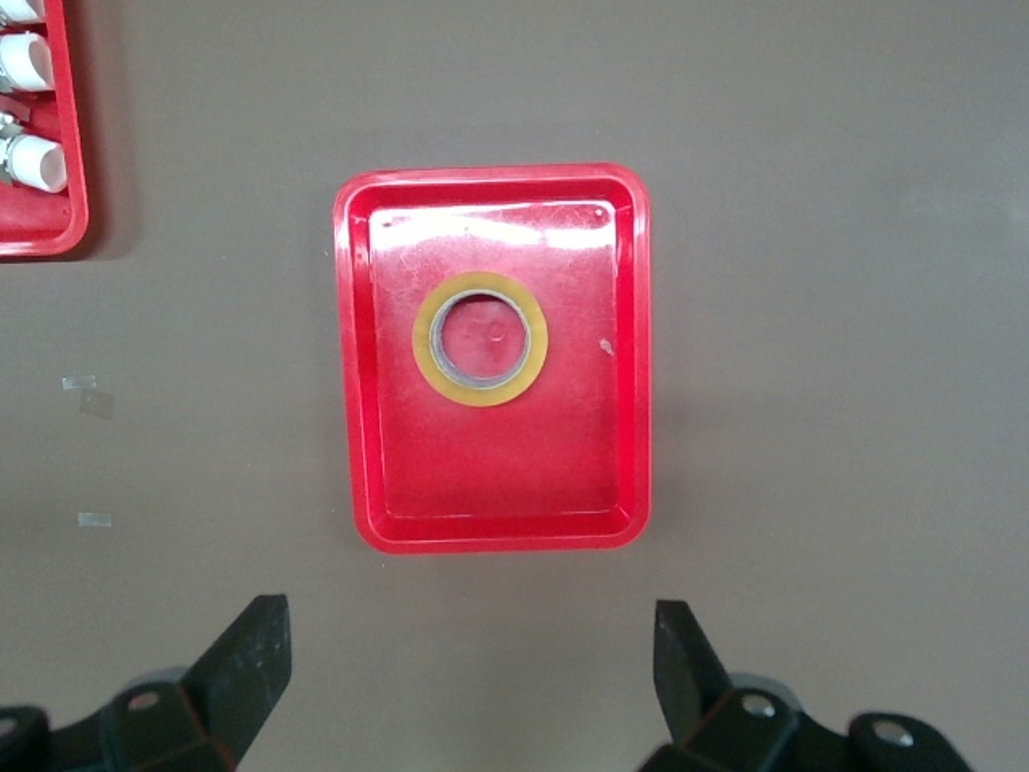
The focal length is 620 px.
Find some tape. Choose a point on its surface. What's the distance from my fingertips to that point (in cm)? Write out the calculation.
Where the fingertips would meet: at (477, 615), depth ≈ 16.4 cm
Tape: at (467, 390), depth ≈ 51.9 cm
Forward = object depth − fingertip depth = 51.9 − 16.4 = 35.5 cm
Right of the fingertips ≈ -3.2 cm
Down from the fingertips ≈ -5.9 cm
Distance = √(forward² + right² + down²) = √(35.5² + (-3.2)² + (-5.9)²) = 36.1 cm
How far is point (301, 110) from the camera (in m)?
0.536
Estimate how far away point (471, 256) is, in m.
0.550
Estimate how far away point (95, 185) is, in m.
0.546
